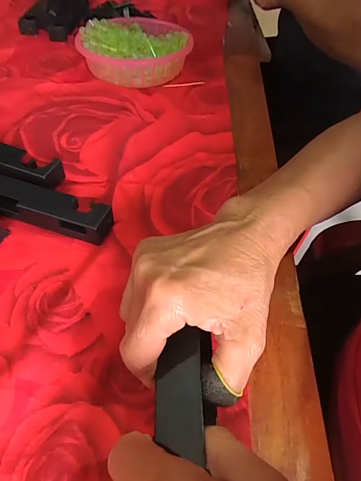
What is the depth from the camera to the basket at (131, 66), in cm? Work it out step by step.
Edges: (75, 45), (193, 45)
Actual span parallel to the image plane ≈ 18.3 cm
Apparent span = 193 − 75 = 118 px
Focal length ≈ 360 px
Distance from the camera = focal length × actual span ÷ apparent span = 360 × 18.3 ÷ 118 = 55.8 cm
